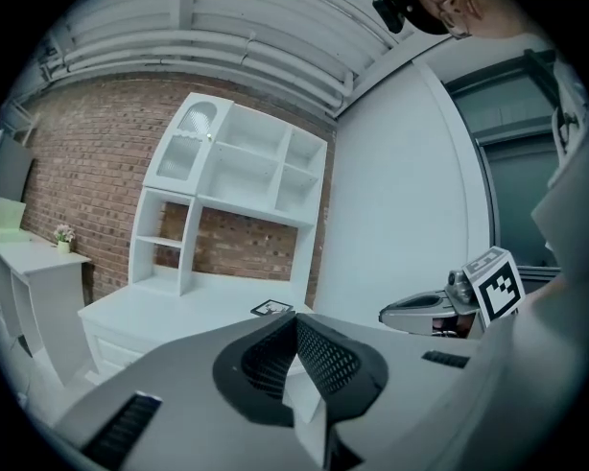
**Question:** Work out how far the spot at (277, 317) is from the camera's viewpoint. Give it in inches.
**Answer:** ~3.8 inches

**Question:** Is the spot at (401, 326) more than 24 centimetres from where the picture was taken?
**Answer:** No

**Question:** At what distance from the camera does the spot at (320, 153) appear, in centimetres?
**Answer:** ~98.1 centimetres

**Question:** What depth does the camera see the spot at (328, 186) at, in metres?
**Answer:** ~1.371 metres

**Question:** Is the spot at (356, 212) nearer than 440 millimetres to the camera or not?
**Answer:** No

